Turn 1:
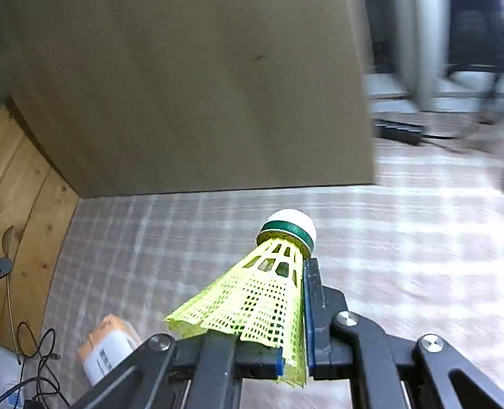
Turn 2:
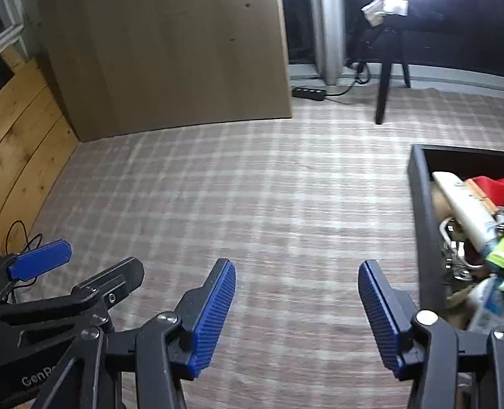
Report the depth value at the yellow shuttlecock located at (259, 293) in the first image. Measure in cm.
I'd say 9.7 cm.
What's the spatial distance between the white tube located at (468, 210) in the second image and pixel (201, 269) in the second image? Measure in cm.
My estimate is 31.1 cm.
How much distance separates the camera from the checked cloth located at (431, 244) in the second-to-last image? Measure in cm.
About 19.5 cm.
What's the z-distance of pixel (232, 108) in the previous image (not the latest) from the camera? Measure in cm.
Depth: 22.6 cm.
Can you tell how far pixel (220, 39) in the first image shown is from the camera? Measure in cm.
About 17.6 cm from the camera.
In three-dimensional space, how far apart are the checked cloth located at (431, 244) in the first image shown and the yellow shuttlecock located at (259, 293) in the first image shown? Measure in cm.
They're about 17.5 cm apart.
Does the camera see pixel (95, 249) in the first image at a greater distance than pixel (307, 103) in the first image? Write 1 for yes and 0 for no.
1
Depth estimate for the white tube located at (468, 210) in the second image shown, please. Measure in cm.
Somewhere near 22.2 cm.
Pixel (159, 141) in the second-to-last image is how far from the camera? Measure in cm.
Maybe 28.2 cm.
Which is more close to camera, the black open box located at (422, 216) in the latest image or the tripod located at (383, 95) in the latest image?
That would be the black open box.
